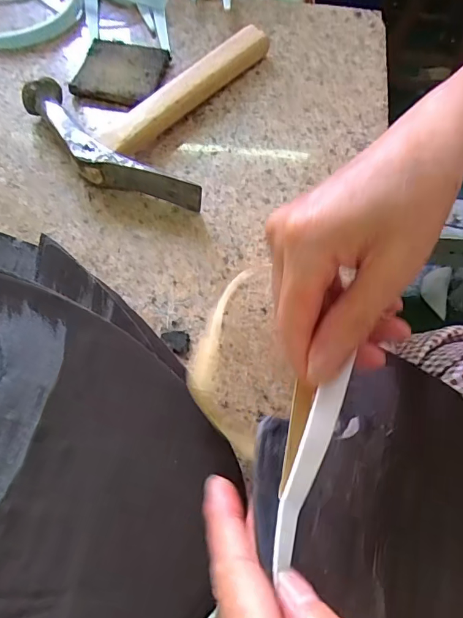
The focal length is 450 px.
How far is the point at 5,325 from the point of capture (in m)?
0.223

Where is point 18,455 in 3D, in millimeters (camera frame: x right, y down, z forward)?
(-97, 67, 206)

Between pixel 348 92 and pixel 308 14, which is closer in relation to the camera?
pixel 348 92

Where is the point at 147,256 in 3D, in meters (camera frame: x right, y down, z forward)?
(-0.053, -0.033, 0.287)

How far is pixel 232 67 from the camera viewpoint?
342 millimetres

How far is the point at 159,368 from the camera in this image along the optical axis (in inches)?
9.14

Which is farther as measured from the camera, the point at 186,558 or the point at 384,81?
the point at 384,81

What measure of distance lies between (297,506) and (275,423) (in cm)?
4.3

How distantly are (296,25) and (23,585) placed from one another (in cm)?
42.8

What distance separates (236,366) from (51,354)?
3.89 inches

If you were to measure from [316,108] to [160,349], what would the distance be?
23.0 centimetres

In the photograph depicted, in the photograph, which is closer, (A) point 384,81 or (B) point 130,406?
(B) point 130,406

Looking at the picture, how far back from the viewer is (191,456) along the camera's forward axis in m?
0.221

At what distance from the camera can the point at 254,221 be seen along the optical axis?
299 millimetres

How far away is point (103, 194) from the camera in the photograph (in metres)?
0.303

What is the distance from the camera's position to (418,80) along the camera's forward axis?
1.252 metres

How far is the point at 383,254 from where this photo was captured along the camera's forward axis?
174 mm

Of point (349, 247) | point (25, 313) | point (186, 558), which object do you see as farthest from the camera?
point (25, 313)

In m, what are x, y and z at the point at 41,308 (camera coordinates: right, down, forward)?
(-0.096, 0.000, 0.229)

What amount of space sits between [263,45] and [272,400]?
281 millimetres

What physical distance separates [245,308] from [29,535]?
15.8 centimetres

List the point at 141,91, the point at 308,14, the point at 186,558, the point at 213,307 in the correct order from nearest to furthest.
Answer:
the point at 186,558
the point at 213,307
the point at 141,91
the point at 308,14

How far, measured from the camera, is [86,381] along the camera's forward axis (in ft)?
0.725
